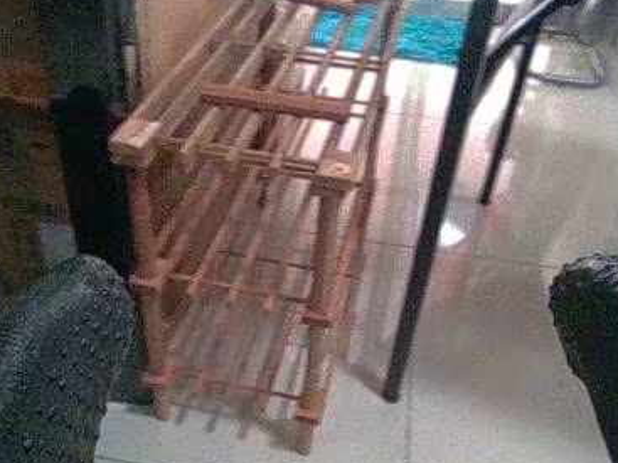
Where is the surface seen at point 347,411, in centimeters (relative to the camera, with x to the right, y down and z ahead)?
(5.5, 25.9, 97.8)

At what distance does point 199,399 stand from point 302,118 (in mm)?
455

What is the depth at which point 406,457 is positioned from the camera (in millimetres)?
931

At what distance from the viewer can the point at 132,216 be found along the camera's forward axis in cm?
72.2

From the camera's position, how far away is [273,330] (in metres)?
1.061

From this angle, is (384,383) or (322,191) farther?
(384,383)

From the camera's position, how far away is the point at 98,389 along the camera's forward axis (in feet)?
0.295

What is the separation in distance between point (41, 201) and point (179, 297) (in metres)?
0.259

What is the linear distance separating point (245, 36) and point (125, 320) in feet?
2.803

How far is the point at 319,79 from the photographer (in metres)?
0.812

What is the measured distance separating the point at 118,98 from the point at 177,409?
466mm

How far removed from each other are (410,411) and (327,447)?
5.38 inches

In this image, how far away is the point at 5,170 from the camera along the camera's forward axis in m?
0.919

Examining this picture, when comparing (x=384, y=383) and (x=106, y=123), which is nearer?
(x=106, y=123)

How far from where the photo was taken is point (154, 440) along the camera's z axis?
909 millimetres

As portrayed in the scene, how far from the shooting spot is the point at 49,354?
7.5 cm

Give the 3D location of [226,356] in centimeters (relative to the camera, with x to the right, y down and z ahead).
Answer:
(-12.3, 18.7, 101.9)

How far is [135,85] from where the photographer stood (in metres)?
0.734

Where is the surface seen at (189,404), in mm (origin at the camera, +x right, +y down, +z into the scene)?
(-168, 245, 956)

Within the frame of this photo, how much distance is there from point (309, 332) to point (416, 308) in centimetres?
18.5
